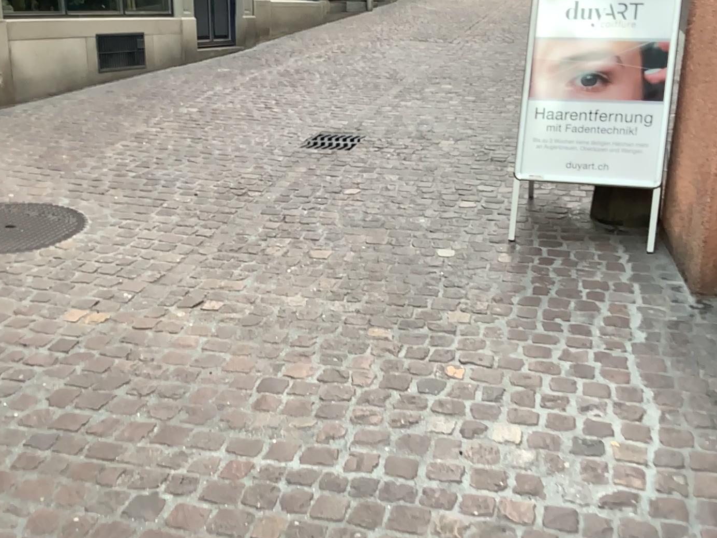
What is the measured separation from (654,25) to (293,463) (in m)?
2.50

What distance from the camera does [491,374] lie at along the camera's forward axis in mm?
2721

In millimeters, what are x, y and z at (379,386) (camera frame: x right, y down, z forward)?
(66, 379, 2670)

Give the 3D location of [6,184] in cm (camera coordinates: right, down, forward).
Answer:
(-204, -49, 471)

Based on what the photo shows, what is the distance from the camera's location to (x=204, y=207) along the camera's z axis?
437cm

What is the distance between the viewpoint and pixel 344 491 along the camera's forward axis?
2.19 meters

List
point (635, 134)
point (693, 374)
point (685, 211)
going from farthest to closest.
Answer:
point (635, 134)
point (685, 211)
point (693, 374)

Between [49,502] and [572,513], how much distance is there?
1.35 m

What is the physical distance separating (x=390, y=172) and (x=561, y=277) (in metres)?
1.70

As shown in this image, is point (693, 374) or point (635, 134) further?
point (635, 134)

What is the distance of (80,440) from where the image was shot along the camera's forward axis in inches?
95.1

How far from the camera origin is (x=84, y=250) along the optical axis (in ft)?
12.5

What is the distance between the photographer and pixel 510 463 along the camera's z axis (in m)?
2.28

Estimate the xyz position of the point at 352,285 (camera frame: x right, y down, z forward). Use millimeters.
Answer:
(-27, 68, 3428)

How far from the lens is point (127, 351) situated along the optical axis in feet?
9.61

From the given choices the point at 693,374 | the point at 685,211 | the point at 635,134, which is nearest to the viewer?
the point at 693,374

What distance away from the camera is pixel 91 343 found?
2984 mm

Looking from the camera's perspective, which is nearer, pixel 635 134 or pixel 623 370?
pixel 623 370

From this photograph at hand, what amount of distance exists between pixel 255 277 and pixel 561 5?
1820 mm

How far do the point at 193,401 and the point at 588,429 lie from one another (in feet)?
3.98

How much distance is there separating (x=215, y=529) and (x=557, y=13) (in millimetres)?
2726

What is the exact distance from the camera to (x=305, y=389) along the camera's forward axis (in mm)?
2662
